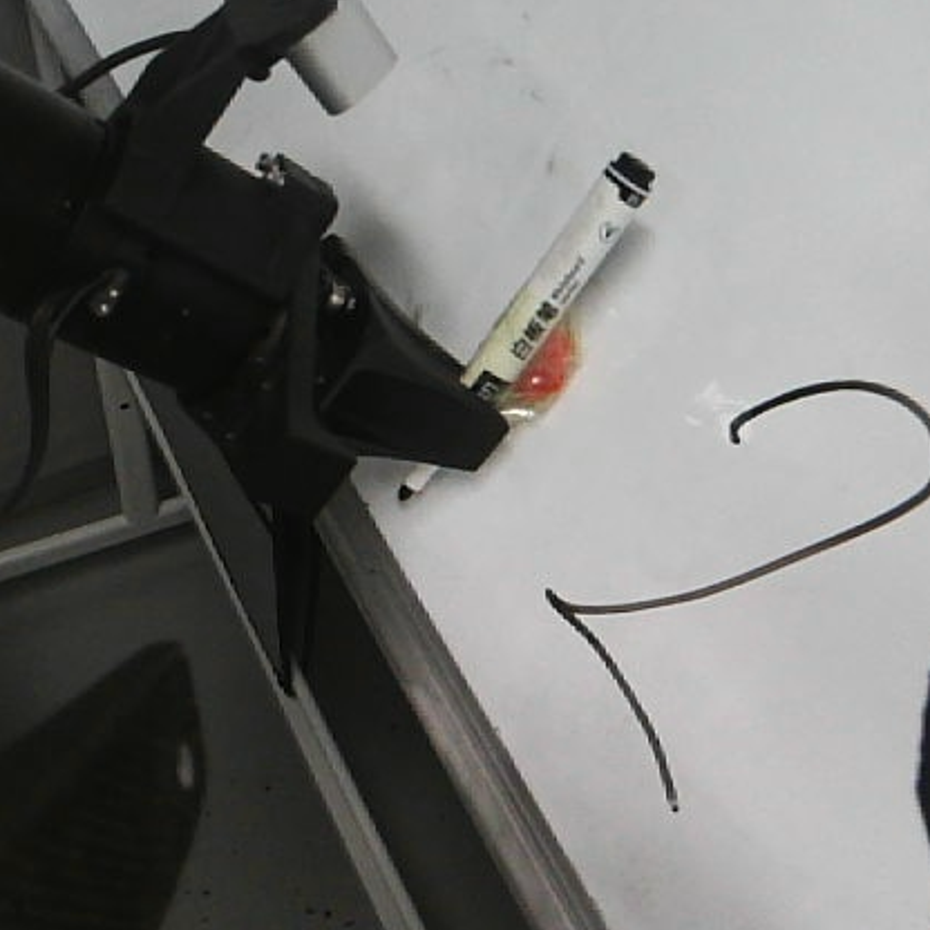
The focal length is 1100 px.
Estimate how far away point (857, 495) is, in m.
0.301
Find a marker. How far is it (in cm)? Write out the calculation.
Pixel: (602, 217)
Opposite edges: (477, 395), (642, 161)
Size in pixels = √((642 − 477)² + (395 − 161)²) = 286 px
True size ≈ 8.8 cm
Distance = focal length × true size / size in pixels = 1100 × 8.8 / 286 = 33.8 cm
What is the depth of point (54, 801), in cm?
8.0
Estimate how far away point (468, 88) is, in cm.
41.8
